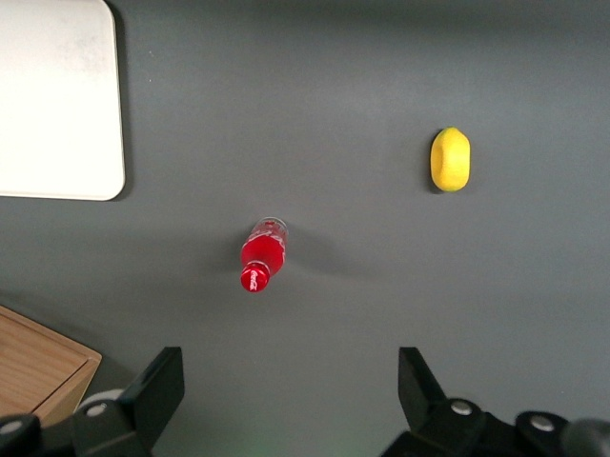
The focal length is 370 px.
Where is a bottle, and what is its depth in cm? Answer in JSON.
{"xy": [263, 251], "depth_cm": 40.8}
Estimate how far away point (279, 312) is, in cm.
58.1
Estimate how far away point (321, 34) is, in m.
0.487
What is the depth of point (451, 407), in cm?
9.5
